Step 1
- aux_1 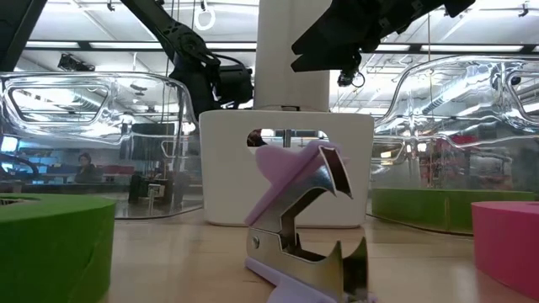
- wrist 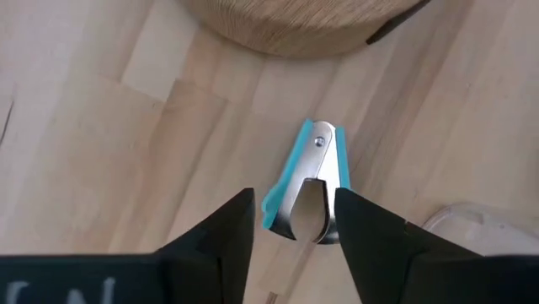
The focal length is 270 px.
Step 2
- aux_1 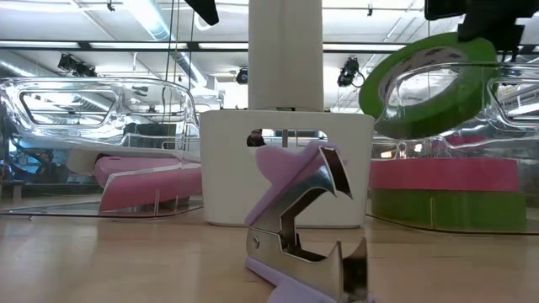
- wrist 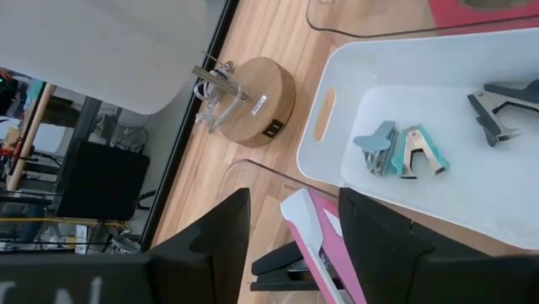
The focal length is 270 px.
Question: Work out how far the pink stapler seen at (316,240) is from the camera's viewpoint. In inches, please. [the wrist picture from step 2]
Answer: 10.6 in.

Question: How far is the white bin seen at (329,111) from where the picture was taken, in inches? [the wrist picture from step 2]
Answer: 12.7 in.

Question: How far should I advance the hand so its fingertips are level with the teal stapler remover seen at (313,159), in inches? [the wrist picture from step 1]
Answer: 0.9 in.

